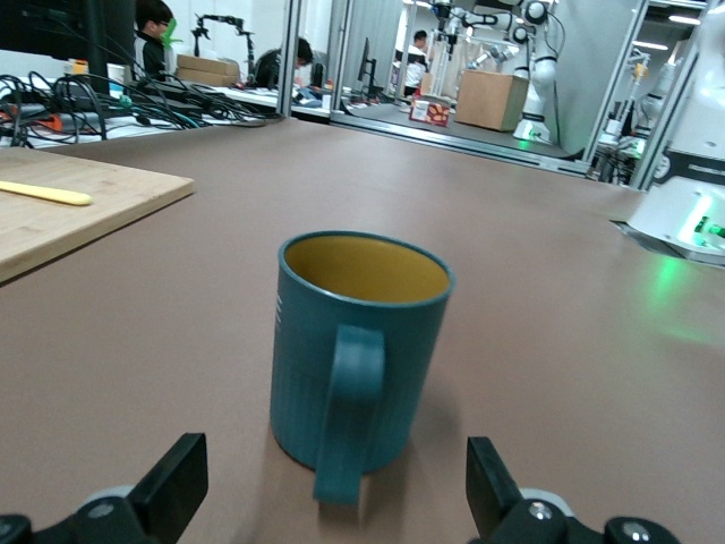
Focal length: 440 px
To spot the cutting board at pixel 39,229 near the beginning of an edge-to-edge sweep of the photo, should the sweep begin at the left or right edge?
Left.
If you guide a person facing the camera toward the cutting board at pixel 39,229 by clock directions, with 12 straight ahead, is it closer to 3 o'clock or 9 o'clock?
3 o'clock.
